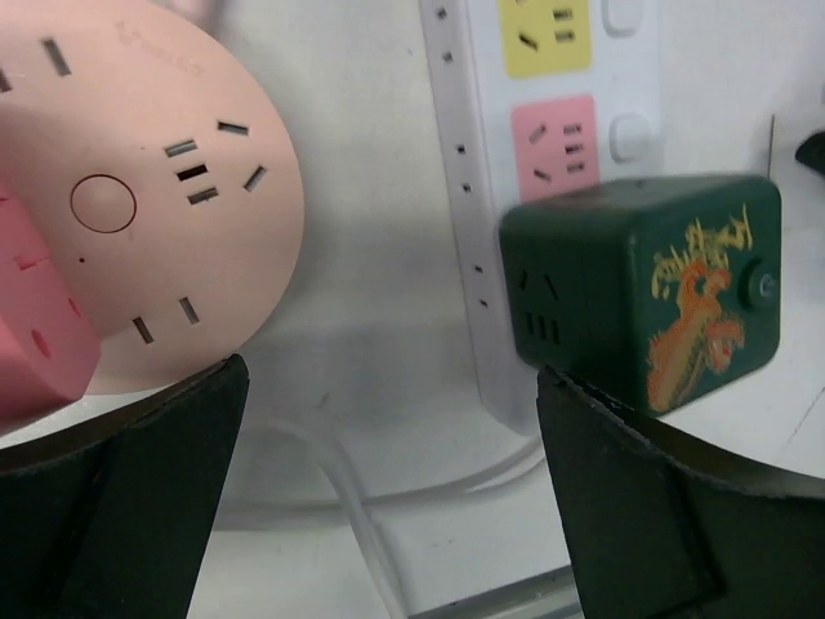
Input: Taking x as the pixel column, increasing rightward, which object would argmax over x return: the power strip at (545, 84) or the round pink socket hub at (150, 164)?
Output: the power strip
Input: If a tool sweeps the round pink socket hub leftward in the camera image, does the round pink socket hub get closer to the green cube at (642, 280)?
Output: no
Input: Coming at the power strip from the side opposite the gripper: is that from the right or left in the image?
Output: right
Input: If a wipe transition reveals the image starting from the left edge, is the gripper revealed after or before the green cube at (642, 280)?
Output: before
